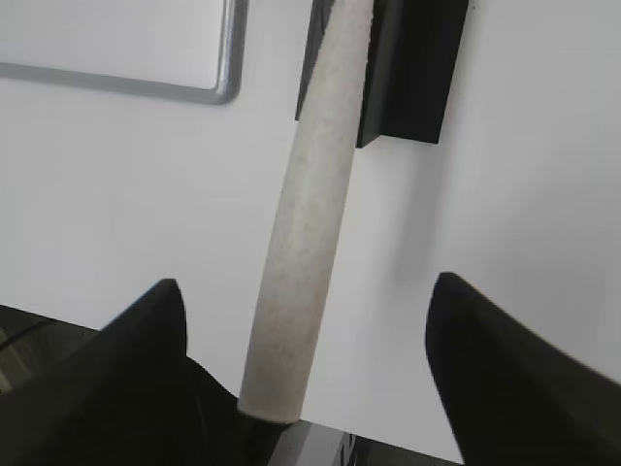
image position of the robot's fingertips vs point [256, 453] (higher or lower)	Higher.
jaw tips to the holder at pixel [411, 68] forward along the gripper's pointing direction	14.8 cm.
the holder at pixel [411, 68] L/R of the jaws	Right.
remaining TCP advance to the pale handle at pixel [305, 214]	1.4 cm.
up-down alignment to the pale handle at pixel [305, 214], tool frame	2.2 cm up.
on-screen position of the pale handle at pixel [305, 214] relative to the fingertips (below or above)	Above.
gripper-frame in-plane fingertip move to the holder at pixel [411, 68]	5.5 cm right, 4.1 cm up.
